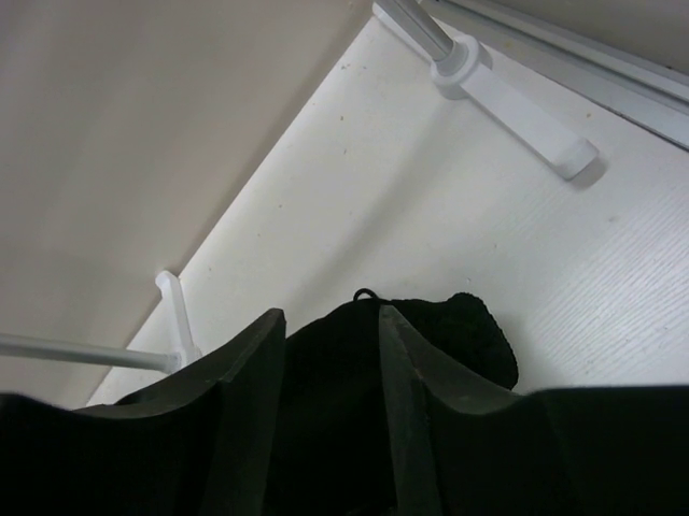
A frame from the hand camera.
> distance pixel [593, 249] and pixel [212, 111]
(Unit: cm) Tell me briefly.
A straight line from pixel [593, 249] to pixel [212, 111] would be 50.2 cm long.
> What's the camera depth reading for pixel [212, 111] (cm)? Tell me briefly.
The z-distance from the camera to pixel [212, 111] is 59.0 cm.
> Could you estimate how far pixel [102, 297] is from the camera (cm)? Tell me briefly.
Looking through the camera, pixel [102, 297] is about 71.2 cm away.
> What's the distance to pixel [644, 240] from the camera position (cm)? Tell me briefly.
The camera sees pixel [644, 240] at a depth of 30.3 cm.
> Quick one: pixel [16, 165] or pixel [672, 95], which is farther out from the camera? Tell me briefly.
Looking at pixel [672, 95] and pixel [16, 165], the one further back is pixel [16, 165].
